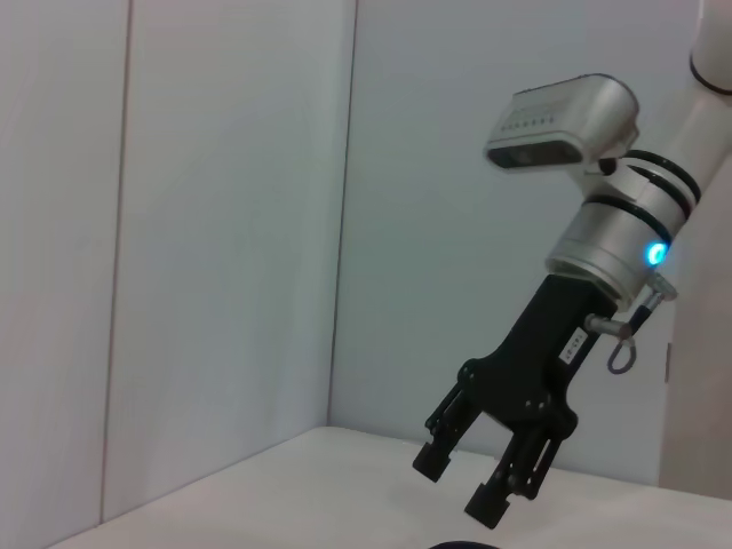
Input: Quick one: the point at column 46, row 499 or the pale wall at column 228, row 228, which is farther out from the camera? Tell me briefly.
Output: That would be the pale wall at column 228, row 228.
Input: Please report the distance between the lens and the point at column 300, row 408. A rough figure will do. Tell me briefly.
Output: The camera is 817 mm from the point at column 300, row 408.
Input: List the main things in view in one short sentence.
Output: A robot arm with a black two-fingered gripper and a mounted camera, pale walls, a white surface, and the dark curved edge of something at the bottom are in view.
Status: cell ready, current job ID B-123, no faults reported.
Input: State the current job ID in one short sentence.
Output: The current job ID is B-123.
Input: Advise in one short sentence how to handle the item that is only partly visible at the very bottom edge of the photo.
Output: Only a dark curved edge of it shows, so get a fuller view before gripping it, then approach slowly and grip gently.
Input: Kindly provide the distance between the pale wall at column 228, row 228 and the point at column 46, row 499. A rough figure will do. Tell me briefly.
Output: It's about 272 mm.
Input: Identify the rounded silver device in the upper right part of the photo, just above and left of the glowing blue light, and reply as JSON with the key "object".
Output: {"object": "camera"}
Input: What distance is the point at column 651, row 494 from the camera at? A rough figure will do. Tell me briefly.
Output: 717 mm.
